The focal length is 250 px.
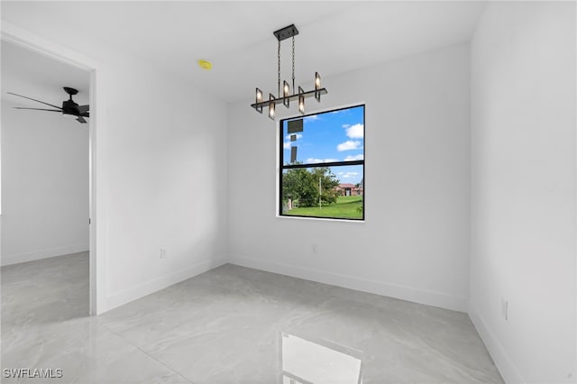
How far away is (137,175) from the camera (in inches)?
111

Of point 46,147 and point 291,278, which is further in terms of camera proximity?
point 46,147

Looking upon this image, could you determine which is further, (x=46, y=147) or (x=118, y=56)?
(x=46, y=147)

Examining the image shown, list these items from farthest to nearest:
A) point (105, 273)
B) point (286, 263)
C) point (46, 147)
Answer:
point (46, 147), point (286, 263), point (105, 273)

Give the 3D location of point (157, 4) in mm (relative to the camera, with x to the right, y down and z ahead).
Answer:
(-1044, -1489, 2012)

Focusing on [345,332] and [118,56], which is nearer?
[345,332]

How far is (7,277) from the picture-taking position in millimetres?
3453

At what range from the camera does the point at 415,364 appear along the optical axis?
1721mm

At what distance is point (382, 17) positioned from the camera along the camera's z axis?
7.01ft

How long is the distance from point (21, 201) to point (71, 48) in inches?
137

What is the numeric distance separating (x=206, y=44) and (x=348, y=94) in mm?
1676

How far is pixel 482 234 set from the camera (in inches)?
81.4

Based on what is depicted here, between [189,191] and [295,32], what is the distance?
92.9 inches

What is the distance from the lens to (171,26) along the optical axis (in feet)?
7.47

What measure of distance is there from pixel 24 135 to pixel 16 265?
2132mm

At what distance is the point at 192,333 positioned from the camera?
2105 millimetres

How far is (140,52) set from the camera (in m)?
2.72

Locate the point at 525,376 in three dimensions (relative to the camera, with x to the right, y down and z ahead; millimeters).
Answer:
(1256, 978, 1341)

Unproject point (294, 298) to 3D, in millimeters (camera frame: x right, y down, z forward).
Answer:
(65, 1183, 2797)

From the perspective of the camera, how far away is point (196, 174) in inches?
142

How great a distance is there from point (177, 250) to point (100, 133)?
1.61m

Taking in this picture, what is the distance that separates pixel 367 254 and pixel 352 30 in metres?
2.33

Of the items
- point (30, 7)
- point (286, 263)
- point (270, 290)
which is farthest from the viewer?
point (286, 263)
